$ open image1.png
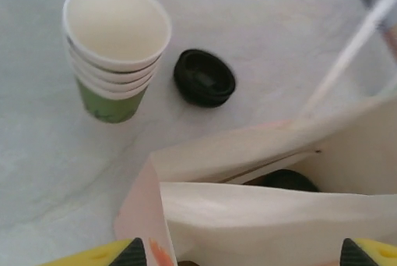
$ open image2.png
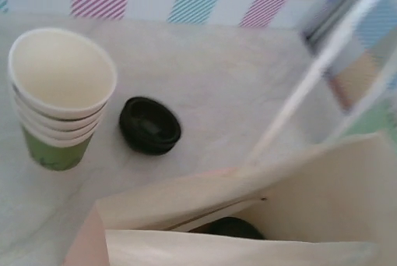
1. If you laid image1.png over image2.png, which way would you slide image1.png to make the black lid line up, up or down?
down
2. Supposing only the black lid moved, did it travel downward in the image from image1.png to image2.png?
yes
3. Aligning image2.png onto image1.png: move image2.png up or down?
up
